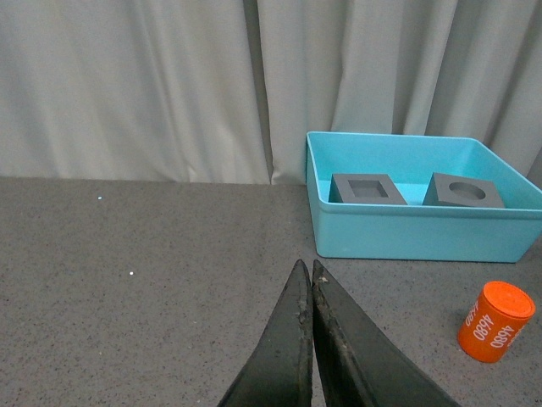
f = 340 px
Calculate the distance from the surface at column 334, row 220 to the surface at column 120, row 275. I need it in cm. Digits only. 29.2
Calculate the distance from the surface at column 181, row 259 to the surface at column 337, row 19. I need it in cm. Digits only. 43.1
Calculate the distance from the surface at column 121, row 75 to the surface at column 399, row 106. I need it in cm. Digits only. 47.6
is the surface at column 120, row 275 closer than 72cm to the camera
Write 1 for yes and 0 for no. 1
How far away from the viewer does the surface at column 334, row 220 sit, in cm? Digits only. 43.6
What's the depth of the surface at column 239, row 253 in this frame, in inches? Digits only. 19.4
